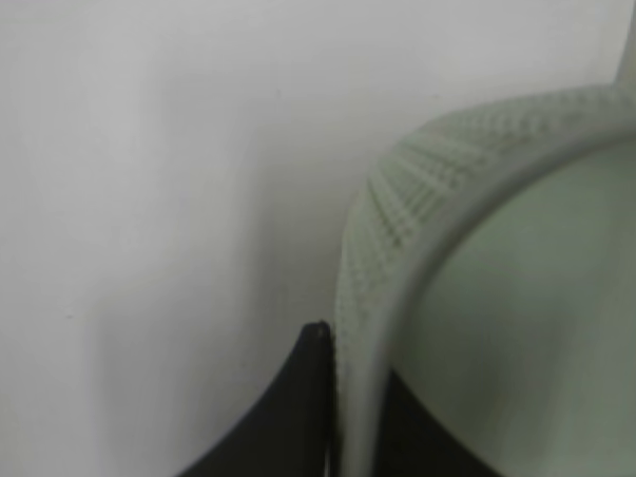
1. what is distance of the point at column 427, row 69 to the camera
(Unit: cm)
About 15.5 centimeters.
2. Compute the norm of the vector from the point at column 551, row 93 to the point at column 229, row 376. (Unit: cm)
roughly 13.8 centimeters
3. how far away is the point at column 263, row 465 from the camera in this shot
(Unit: cm)
6.8 centimeters or so.
